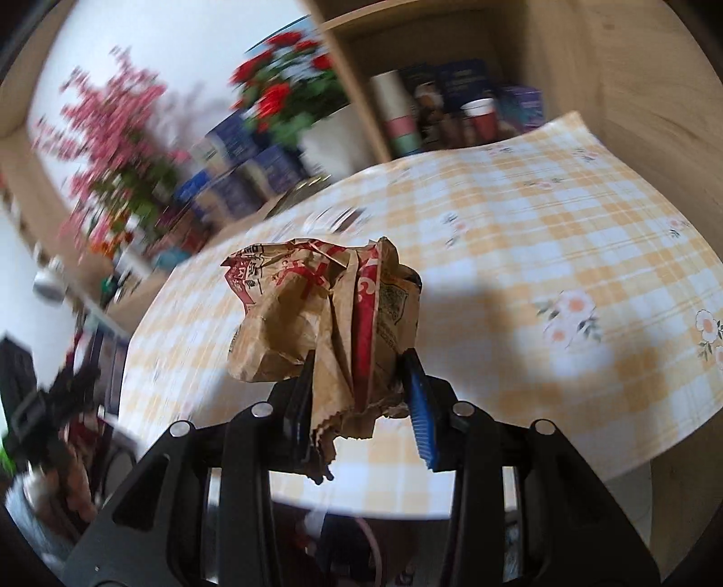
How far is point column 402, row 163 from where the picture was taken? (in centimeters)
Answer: The camera is 53.5 centimeters from point column 402, row 163.
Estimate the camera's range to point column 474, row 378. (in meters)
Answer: About 0.202 meters.
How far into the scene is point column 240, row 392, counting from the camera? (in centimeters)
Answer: Its depth is about 29.1 centimeters.
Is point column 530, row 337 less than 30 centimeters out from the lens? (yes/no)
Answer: yes
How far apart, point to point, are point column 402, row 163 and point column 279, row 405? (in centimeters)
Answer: 55.7 centimeters
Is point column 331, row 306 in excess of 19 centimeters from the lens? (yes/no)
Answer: no
